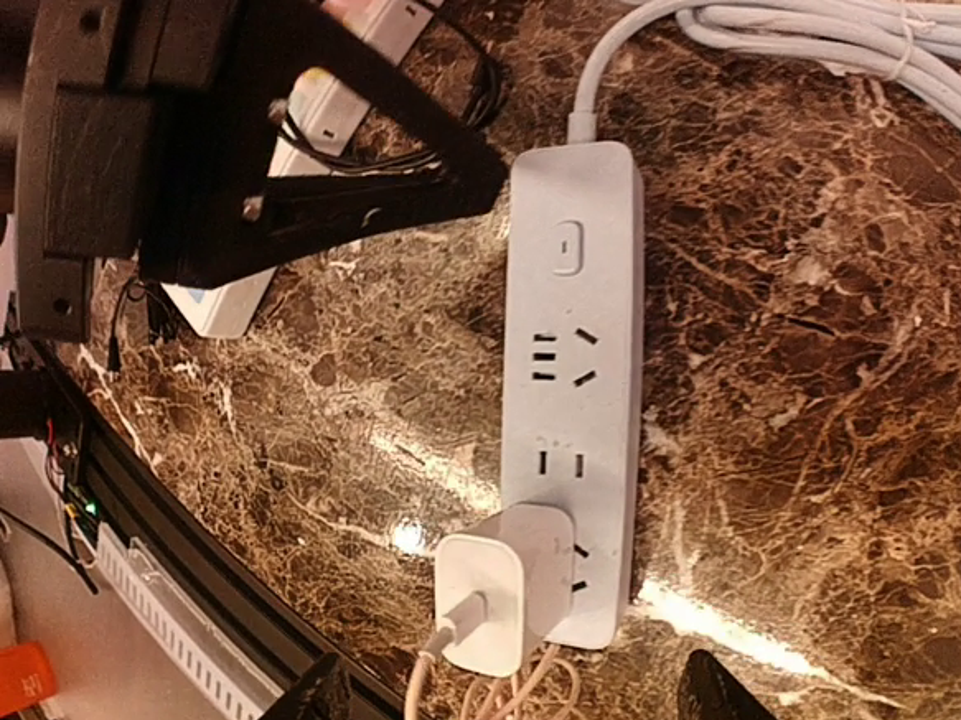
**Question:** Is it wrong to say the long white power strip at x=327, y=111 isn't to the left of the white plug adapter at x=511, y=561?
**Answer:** Yes

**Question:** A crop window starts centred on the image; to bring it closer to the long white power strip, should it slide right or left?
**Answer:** Left

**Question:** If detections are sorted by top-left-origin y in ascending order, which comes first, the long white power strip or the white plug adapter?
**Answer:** The long white power strip

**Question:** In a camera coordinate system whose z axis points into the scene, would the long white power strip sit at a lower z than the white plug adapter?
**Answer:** No

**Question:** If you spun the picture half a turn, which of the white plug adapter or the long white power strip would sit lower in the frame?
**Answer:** The long white power strip

